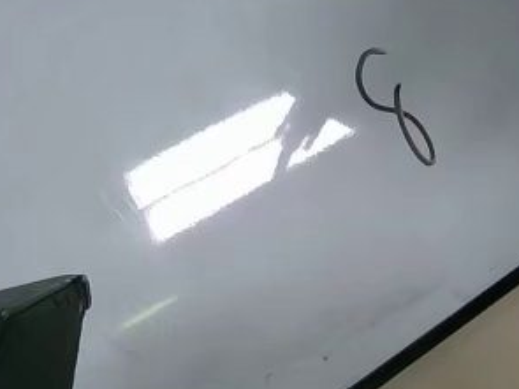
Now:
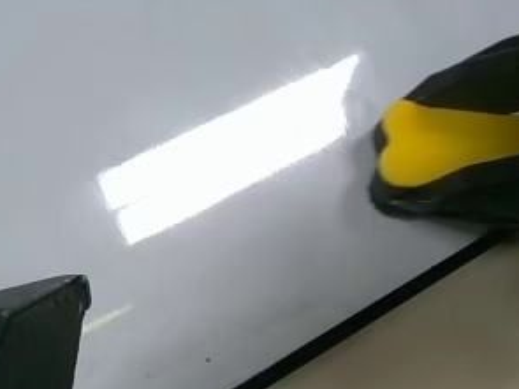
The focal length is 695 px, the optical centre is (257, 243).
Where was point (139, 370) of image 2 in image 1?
[255, 372]
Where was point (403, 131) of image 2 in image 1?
moved
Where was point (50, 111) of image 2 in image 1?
[146, 107]
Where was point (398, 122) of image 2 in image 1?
moved
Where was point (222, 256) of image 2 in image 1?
[328, 249]
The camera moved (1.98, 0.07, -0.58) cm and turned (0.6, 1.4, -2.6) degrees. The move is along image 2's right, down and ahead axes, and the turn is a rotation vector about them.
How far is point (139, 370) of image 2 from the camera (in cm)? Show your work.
In image 1: (255, 372)
Lens distortion: small
Corrected for the turn = (255, 372) rotated by (-0.6, -1.4, 2.6) degrees = (232, 379)
Shift in x = 232 - 139 = 93 px
Pixels from centre = 232 - 257 = -25 px
Depth = (focal length · move right - pixels from centre · move ahead) / shift = (695 · 1.98 - (-25) · (-0.58)) / 93 = (1376.1 - 14.5) / 93 = 1361.6 / 93 = 14.6 cm
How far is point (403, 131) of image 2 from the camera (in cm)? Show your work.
In image 1: it moved, so can't triangulate
Estimated depth ≈ 17.8 cm
